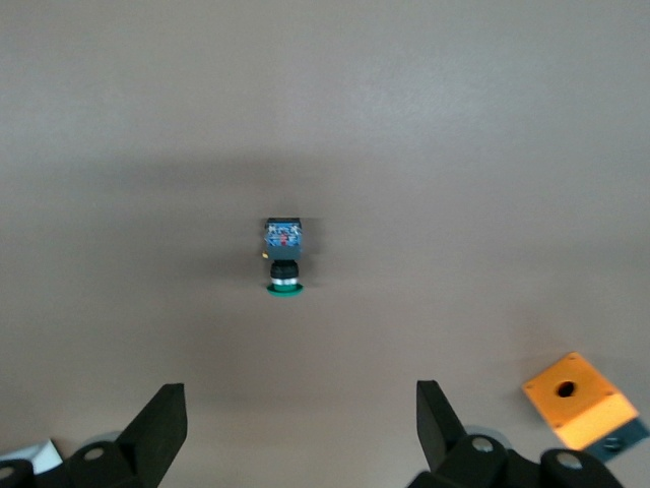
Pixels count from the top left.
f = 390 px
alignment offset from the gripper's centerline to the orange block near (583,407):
26.6 cm to the right; 12.5 cm down
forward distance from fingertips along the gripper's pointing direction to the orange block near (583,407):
20.5 cm
